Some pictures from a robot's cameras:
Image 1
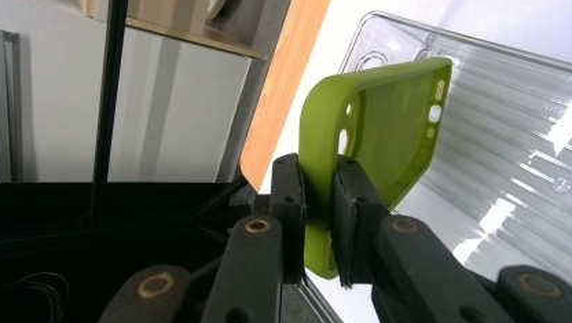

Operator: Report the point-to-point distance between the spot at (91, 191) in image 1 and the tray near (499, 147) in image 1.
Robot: 1179 millimeters
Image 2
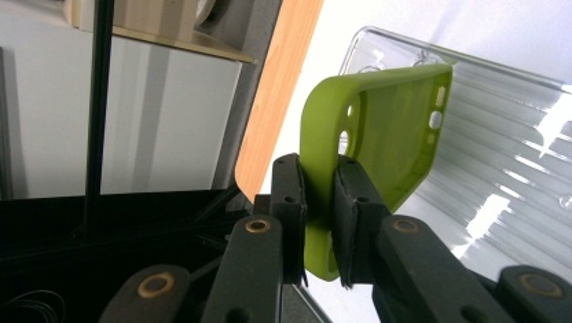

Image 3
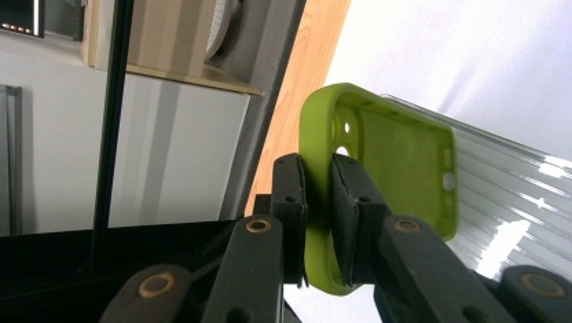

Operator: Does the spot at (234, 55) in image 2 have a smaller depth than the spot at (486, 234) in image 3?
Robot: no
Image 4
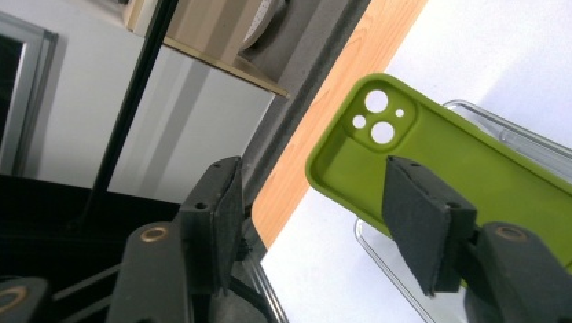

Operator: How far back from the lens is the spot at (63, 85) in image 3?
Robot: 986 millimeters
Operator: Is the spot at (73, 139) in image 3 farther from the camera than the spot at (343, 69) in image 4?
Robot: yes
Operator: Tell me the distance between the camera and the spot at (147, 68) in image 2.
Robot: 1157 millimeters
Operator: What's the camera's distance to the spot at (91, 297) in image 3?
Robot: 1008 millimeters
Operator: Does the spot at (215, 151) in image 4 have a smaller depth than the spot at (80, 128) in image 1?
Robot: no
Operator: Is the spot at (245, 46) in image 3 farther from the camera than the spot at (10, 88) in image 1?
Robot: yes
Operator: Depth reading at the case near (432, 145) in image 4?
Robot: 165 millimeters
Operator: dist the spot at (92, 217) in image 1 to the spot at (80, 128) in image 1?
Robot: 357 millimeters
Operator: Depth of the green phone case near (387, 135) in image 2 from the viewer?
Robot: 161 millimeters
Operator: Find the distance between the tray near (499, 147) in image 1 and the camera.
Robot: 194 millimeters
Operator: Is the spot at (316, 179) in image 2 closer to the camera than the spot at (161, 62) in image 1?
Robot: yes
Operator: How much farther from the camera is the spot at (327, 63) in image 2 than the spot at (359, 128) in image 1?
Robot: 162 millimeters
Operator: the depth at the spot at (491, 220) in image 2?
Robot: 193 millimeters
